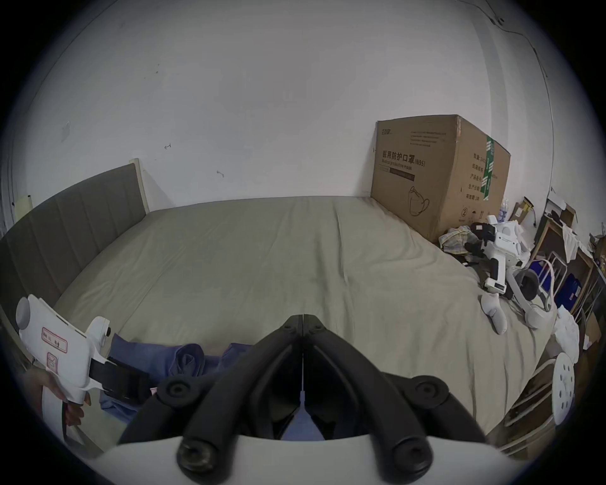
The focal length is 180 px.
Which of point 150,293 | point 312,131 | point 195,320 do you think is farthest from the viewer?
point 312,131

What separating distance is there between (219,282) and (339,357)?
0.389 meters

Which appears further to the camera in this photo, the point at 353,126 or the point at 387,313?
the point at 353,126

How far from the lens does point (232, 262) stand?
45.8 cm

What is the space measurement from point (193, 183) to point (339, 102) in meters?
0.976

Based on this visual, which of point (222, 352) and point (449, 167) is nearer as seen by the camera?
point (222, 352)

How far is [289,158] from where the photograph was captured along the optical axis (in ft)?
3.063

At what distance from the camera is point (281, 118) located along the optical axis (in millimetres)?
816

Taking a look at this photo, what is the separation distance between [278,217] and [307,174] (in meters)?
0.409

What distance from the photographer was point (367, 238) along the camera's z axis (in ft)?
1.911

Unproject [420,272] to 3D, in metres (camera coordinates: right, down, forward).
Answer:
(0.324, 0.083, 0.421)

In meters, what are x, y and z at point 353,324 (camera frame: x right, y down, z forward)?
(0.092, 0.149, 0.297)

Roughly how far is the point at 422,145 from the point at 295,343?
826 mm

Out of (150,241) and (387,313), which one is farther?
(150,241)

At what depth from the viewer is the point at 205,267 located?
43.3 cm

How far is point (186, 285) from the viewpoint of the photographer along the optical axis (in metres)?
0.369

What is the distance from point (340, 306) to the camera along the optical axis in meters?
0.336

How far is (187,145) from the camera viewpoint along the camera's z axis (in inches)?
31.31

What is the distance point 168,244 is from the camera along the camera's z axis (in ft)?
1.745

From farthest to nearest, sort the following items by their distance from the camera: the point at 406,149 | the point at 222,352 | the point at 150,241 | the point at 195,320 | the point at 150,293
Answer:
the point at 406,149
the point at 150,241
the point at 150,293
the point at 195,320
the point at 222,352

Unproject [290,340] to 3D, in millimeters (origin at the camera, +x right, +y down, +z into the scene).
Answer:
(-6, 49, 82)

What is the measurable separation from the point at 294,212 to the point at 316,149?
1.425ft

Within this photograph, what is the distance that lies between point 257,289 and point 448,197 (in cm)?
68.7
